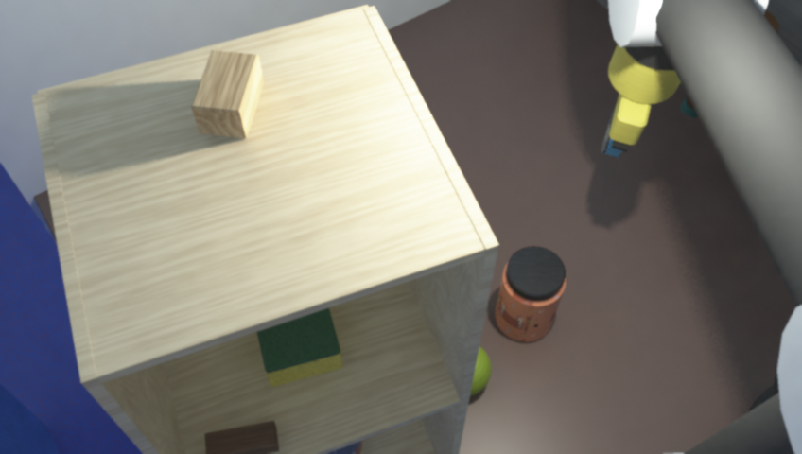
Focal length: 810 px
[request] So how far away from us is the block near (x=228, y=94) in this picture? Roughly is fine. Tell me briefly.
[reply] Roughly 53 cm.
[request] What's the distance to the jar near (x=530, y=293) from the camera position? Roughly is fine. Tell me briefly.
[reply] Maybe 94 cm.
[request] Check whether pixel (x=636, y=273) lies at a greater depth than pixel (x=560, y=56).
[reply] No
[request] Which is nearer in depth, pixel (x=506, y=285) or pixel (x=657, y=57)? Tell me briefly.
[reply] Pixel (x=657, y=57) is in front.
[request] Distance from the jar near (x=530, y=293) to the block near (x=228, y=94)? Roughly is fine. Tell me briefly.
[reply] 51 cm or so.
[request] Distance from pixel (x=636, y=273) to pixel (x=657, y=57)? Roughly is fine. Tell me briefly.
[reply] ~41 cm
